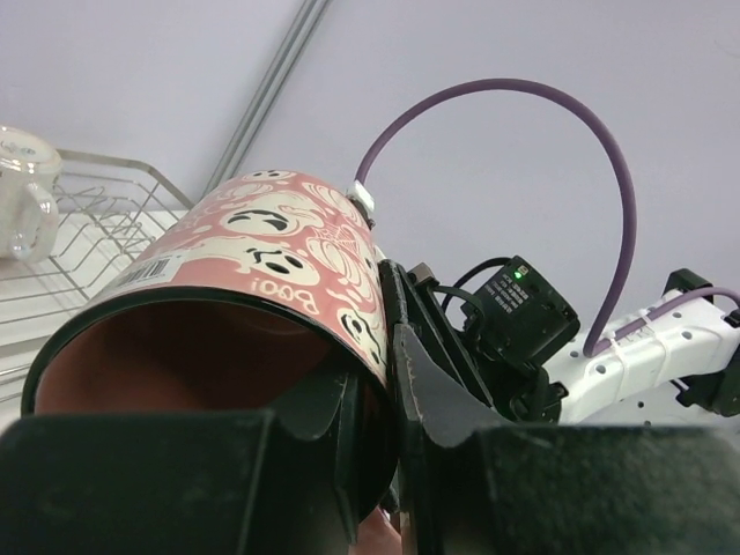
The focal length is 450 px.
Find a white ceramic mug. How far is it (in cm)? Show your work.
Pixel: (29, 161)
Endpoints: (31, 135), (31, 261)
Size in the image = 261 - 135 = 126 px
Actual size ≈ 14.1 cm
Depth = focal length * actual size / size in the image = 450 * 14.1 / 126 = 50.4 cm
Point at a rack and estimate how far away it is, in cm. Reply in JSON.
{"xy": [117, 202], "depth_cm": 74.6}
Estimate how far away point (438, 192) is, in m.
0.803
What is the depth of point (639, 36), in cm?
66.5
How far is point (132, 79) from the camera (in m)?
0.638
